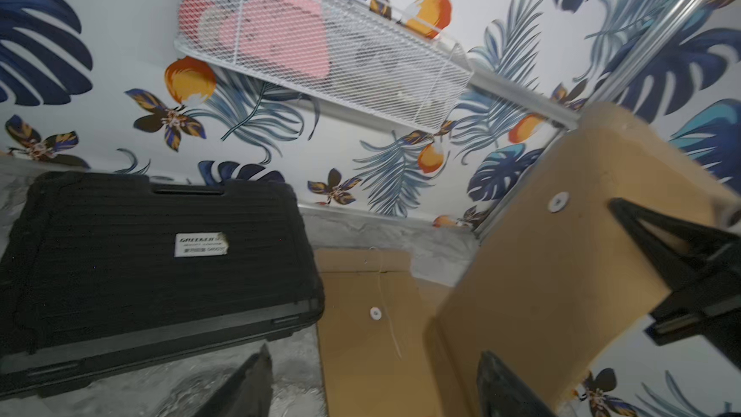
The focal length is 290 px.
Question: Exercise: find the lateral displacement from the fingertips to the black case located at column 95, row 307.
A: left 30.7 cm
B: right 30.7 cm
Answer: A

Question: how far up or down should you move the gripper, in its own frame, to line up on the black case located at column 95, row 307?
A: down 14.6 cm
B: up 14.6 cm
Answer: A

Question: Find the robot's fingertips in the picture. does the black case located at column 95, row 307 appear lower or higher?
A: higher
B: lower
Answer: A

